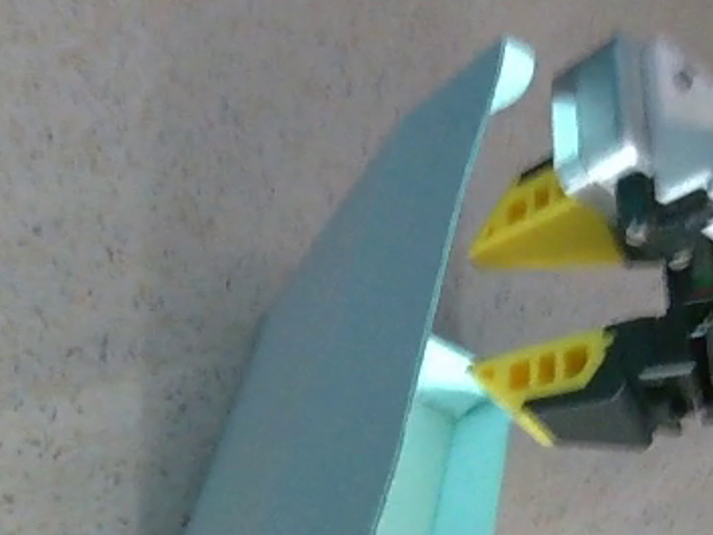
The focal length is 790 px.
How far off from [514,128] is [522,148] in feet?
0.045

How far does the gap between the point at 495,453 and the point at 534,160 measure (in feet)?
0.678

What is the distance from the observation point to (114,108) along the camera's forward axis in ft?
1.163

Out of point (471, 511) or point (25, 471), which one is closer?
point (25, 471)

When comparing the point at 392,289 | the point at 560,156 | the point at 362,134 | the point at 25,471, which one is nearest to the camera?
the point at 392,289

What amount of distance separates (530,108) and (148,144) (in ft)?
0.780

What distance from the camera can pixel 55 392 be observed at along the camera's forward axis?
0.291 meters

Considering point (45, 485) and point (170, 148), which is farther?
point (170, 148)

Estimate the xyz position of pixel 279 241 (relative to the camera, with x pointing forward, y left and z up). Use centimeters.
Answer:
(36.2, 3.4, 1.1)

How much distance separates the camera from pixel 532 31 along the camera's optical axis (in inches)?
20.31

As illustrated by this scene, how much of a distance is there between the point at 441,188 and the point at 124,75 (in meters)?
0.232

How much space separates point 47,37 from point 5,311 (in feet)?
0.427

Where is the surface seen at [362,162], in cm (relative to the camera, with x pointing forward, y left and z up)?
(40.4, -0.4, 5.2)

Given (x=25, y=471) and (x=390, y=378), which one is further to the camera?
(x=25, y=471)

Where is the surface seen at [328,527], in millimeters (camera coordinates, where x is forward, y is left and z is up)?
(138, 5, -47)

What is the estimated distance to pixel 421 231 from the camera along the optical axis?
0.575 ft

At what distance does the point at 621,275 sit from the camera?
0.454 meters

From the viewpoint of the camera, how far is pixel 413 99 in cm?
44.0

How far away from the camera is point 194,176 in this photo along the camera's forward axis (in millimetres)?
358

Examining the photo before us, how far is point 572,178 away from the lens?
0.689ft

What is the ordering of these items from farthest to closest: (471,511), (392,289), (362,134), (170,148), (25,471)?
(362,134)
(170,148)
(471,511)
(25,471)
(392,289)

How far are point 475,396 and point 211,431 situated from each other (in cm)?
11.3

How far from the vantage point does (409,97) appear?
1.440 ft
